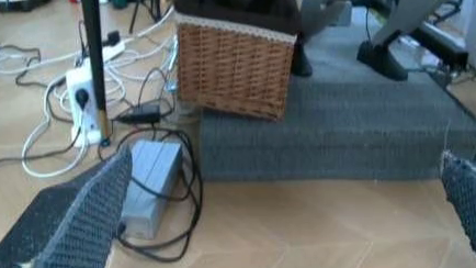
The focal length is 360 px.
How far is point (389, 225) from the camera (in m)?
0.864
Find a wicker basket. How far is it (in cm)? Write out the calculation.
Pixel: (234, 64)
Edge pixels: (179, 57), (287, 78)
Size in the image = √((287 - 179)² + (78 - 57)²) = 110 px
Actual size ≈ 28.2 cm
Depth = focal length × actual size / size in the image = 360 × 28.2 / 110 = 92.3 cm
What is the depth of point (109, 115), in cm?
121.9
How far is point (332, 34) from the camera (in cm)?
147.5
